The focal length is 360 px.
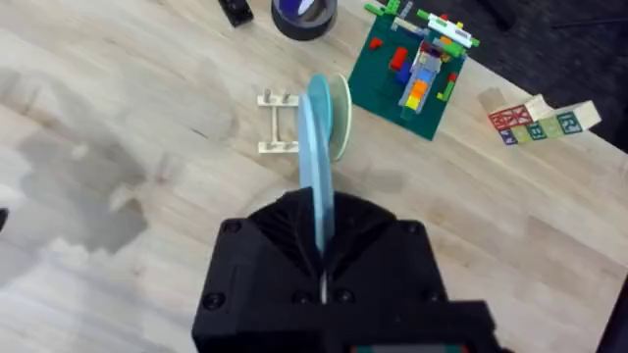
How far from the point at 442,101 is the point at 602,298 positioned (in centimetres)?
43.4

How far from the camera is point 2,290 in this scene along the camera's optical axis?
1.533 feet

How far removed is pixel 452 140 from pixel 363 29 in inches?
8.86

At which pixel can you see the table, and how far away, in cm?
(119,88), 50.1 cm

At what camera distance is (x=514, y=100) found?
0.59 metres

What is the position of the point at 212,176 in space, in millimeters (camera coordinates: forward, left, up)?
(514, 151, -7)

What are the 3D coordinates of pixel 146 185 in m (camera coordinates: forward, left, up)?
(0.500, 0.239, -0.020)

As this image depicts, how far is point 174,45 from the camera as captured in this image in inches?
20.27

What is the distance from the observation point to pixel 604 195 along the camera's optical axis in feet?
2.01

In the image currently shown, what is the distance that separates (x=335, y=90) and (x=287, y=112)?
0.09 metres

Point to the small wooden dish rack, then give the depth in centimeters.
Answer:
(278, 125), 52.9 centimeters

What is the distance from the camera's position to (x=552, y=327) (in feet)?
1.93

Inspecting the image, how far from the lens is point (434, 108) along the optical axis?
566mm

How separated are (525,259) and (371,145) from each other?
31.7cm

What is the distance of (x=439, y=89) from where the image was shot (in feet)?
1.86

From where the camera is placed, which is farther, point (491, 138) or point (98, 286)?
point (491, 138)

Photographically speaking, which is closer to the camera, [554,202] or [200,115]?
[200,115]

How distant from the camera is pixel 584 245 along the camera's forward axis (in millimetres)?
603

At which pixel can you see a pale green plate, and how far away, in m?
(340, 111), 0.455 m

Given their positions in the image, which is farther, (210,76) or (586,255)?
(586,255)

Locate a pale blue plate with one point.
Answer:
(317,147)
